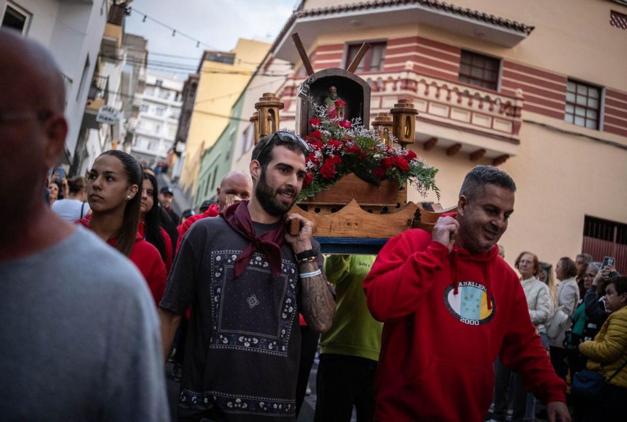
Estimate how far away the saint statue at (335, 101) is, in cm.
457.0
